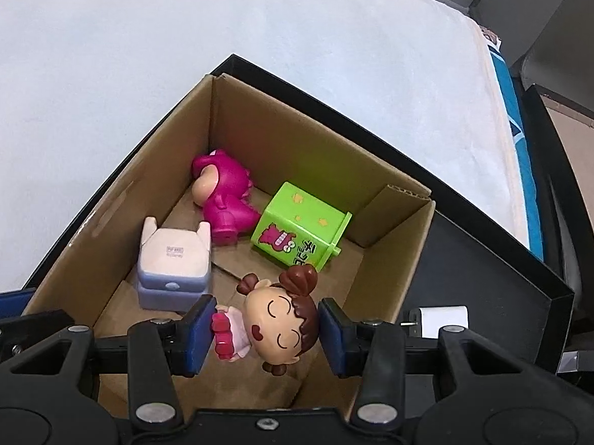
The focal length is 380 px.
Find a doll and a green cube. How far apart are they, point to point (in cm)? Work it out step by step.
Doll: pixel (272, 320), depth: about 12.2 cm
Green cube: pixel (300, 226), depth: about 23.5 cm
Offset in the image plane: about 3.4 cm
Depth offset = 23.5 - 12.2 = 11.3 cm
Total distance = sqrt(offset in the image plane^2 + depth offset^2) = sqrt(3.4^2 + 11.3^2) = 11.8 cm
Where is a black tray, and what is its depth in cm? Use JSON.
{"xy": [484, 265], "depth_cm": 31.7}
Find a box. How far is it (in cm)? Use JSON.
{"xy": [384, 168], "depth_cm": 21.4}
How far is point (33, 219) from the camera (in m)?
0.26
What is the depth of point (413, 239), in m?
0.20
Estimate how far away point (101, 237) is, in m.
0.19
